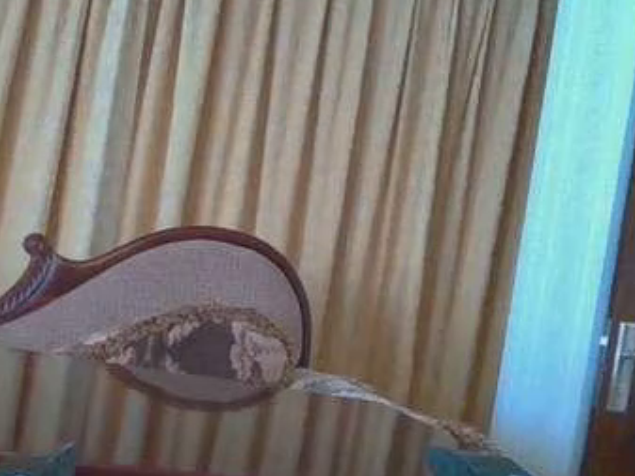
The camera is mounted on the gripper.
Please give distance of the surface at (468, 330) from the surface at (232, 76).
[A] 3.27 m [B] 2.08 m [C] 1.33 m
[C] 1.33 m
Please give distance of the surface at (374, 196) from the surface at (590, 138).
[A] 0.27 m [B] 0.56 m [C] 0.80 m [D] 0.38 m
[C] 0.80 m
Please give distance of the surface at (151, 324) from the surface at (505, 17).
[A] 7.33 m [B] 3.86 m [C] 2.03 m
[C] 2.03 m
Could you figure out which of the surface at (590, 138) and the surface at (151, 324) is farther away?
[A] the surface at (590, 138) [B] the surface at (151, 324)
[A] the surface at (590, 138)
